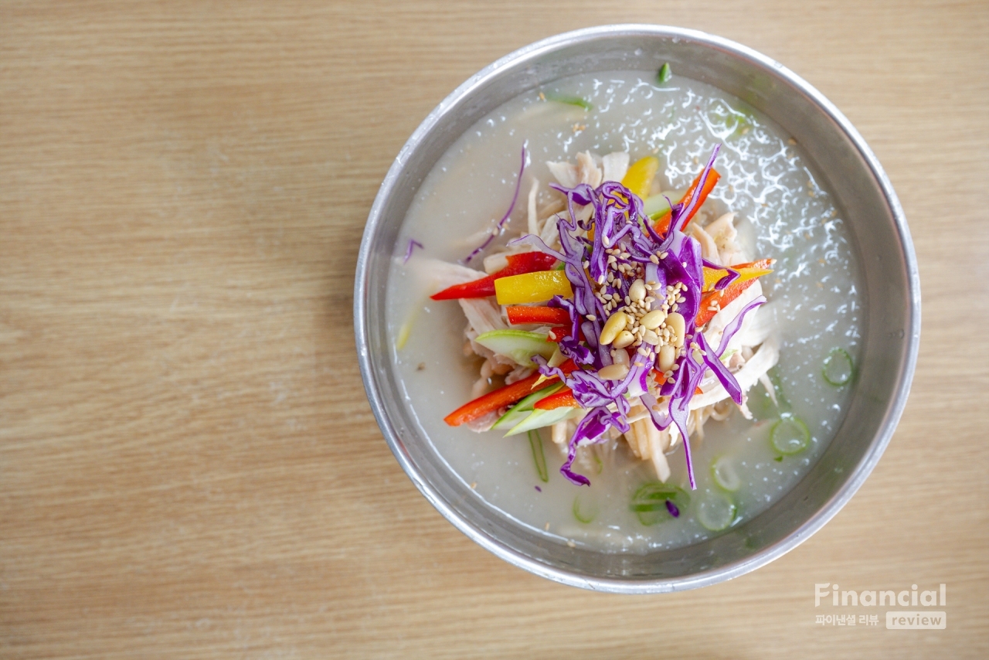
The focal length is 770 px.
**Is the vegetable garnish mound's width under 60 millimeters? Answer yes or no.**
no

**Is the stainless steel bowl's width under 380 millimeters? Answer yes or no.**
yes

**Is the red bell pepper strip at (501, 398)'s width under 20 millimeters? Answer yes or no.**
yes

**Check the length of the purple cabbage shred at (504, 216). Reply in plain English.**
Maybe 49 millimeters.

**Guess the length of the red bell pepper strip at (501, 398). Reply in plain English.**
52 millimeters, roughly.

